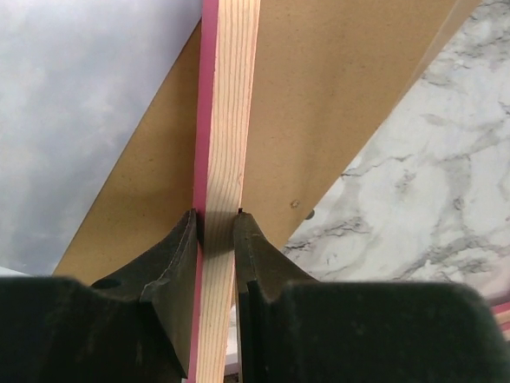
Distance from the fingertips to the brown backing board @ (x=349, y=31): 109 millimetres.
